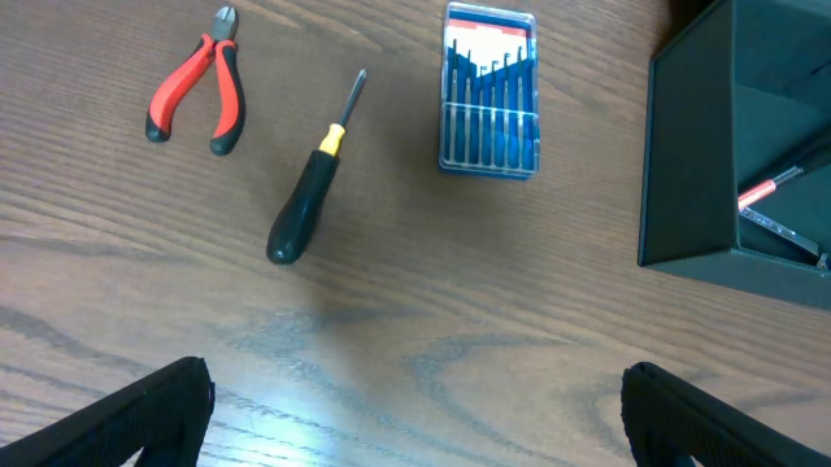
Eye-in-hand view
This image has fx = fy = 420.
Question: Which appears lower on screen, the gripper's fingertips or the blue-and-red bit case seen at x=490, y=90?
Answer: The gripper's fingertips.

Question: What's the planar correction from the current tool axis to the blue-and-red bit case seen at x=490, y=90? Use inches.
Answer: Right by 2.1 in / up by 1.2 in.

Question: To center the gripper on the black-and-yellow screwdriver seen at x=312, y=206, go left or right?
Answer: Left.

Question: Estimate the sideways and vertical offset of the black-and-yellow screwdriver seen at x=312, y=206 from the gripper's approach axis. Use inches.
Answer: Left by 2.6 in / down by 1.2 in.

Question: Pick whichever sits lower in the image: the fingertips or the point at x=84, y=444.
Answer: The point at x=84, y=444.

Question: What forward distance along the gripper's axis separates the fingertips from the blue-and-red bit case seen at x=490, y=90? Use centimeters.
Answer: 25.4 cm.

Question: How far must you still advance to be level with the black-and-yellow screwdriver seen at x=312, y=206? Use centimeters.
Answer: 17.6 cm.

